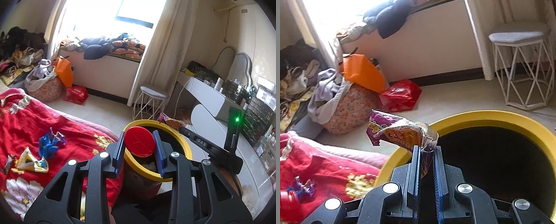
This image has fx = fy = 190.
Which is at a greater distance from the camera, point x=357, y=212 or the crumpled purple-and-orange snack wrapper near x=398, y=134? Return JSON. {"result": "crumpled purple-and-orange snack wrapper near x=398, y=134"}
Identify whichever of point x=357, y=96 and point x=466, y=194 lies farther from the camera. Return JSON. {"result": "point x=357, y=96"}
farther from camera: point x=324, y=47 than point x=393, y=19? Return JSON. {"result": true}
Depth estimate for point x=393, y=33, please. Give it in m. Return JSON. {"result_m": 1.43}
